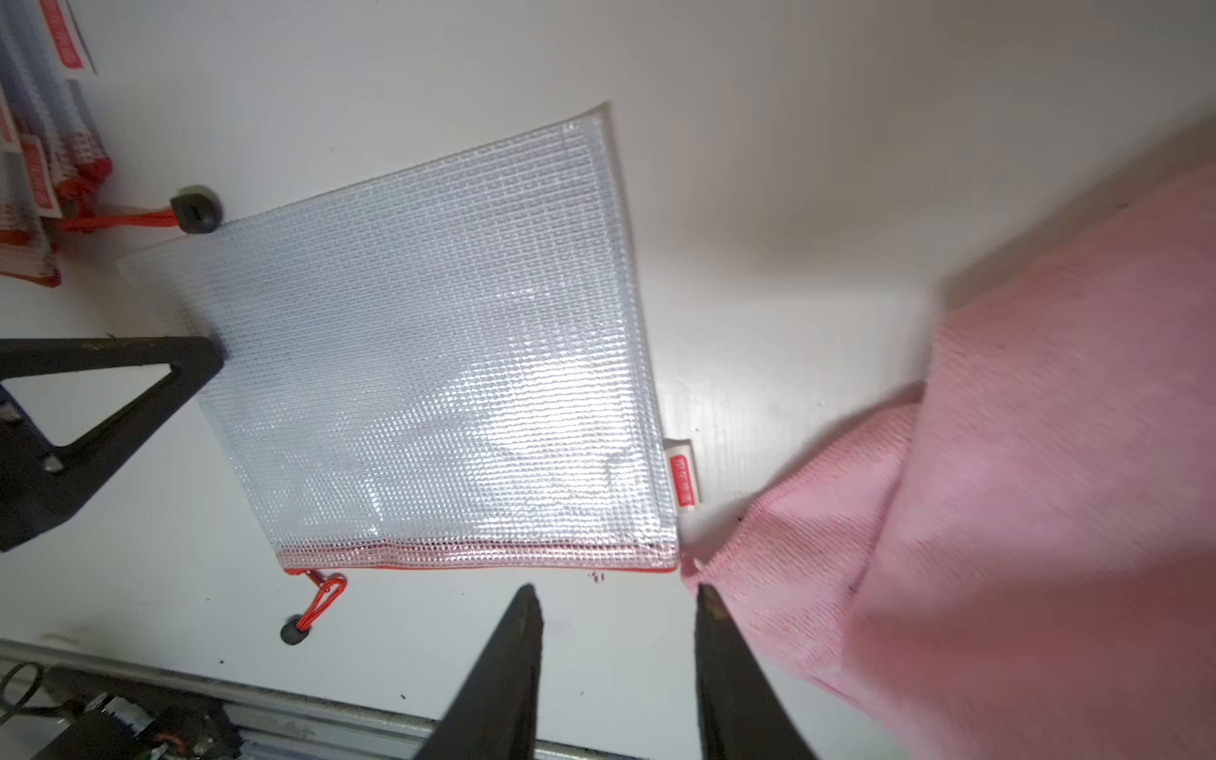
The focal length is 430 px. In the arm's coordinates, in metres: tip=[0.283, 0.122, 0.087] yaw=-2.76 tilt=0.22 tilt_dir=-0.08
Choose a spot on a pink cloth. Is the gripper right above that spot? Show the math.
Pink cloth: pixel (988, 494)
Going straight down, the gripper lands at: (651, 435)
Gap right in the image ≈ 0.107 m
Gap up in the image ≈ 0.003 m
Image right, in the arm's axes = (cos(yaw), sin(yaw)) = (cos(-2.76), sin(-2.76)) = (-0.928, -0.372)
Image up, in the arm's axes = (-sin(yaw), cos(yaw)) = (0.372, -0.928)
Move = gap right * image right + gap up * image up = 0.107 * (-0.928, -0.372) + 0.003 * (0.372, -0.928) = (-0.098, -0.043) m
New position = tip + move = (0.283, 0.122) + (-0.098, -0.043) = (0.185, 0.079) m
Distance to move = sqrt((-0.098)^2 + (-0.043)^2) = 0.107 m
Lined up (within 0.02 m)? 0.107 >= 0.02, so no
